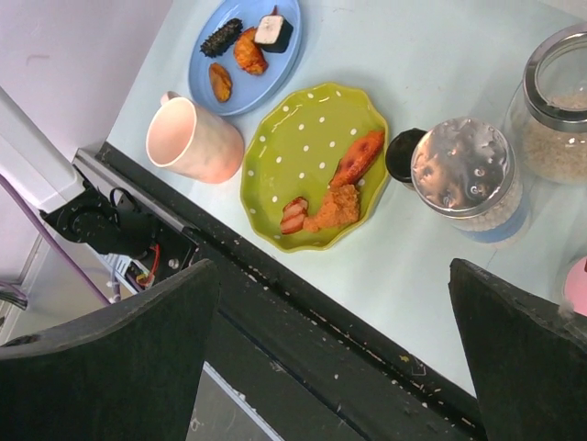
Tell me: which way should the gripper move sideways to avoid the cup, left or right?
right
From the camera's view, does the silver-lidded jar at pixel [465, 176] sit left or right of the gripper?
right
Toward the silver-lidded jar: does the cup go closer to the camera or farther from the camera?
closer
